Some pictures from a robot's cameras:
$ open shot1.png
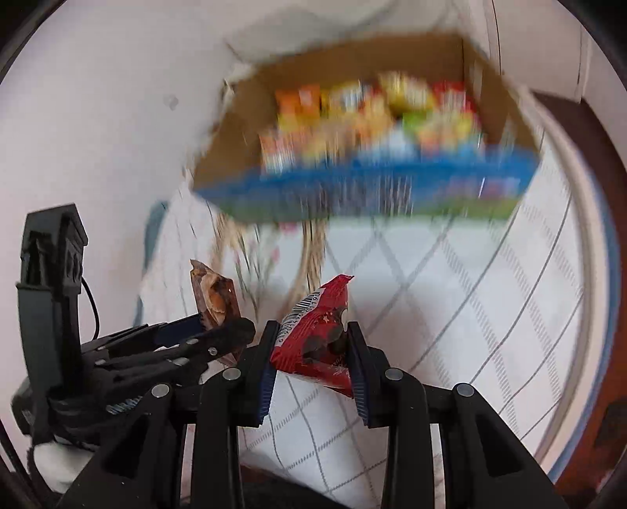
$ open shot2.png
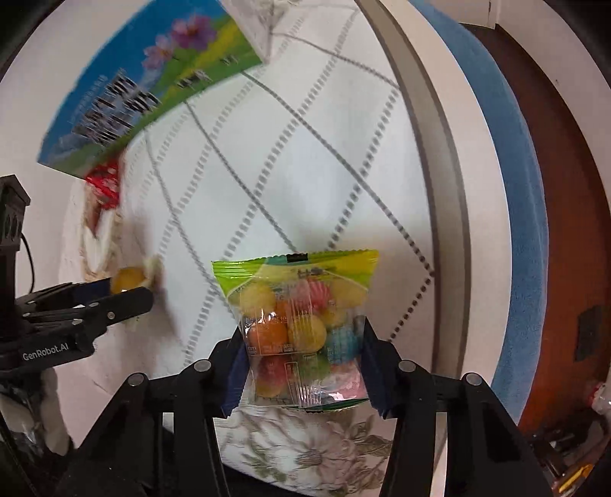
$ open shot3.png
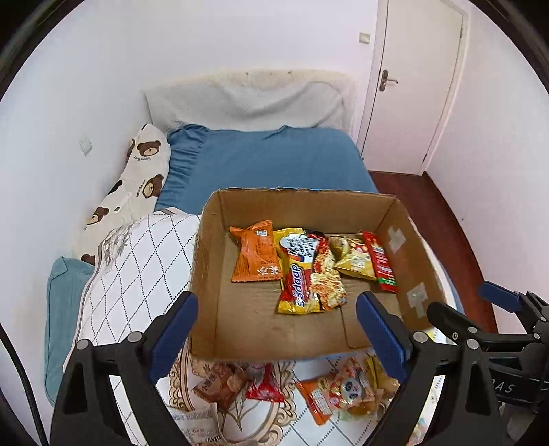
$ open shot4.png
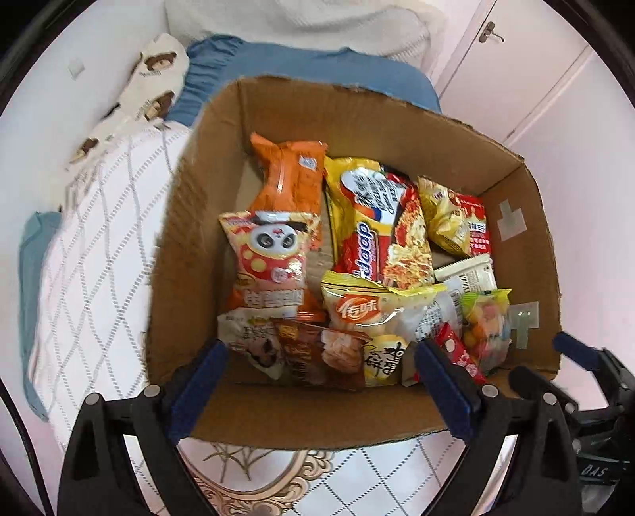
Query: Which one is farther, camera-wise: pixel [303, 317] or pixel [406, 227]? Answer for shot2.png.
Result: Pixel [406, 227]
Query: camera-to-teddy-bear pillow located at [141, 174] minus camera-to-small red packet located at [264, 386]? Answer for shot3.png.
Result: About 74.5 cm
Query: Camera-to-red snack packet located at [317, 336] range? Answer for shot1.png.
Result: About 10.1 cm
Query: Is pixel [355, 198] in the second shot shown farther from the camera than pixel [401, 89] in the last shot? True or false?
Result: False
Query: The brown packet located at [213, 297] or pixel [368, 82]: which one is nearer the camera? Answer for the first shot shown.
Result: The brown packet located at [213, 297]
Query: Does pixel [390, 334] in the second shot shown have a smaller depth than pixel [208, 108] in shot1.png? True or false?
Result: True
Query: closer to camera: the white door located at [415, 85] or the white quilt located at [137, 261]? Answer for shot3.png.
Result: The white quilt
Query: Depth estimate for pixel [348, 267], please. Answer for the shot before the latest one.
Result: About 32.1 cm
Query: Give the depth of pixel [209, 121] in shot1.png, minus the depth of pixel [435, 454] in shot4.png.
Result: 93.7 cm
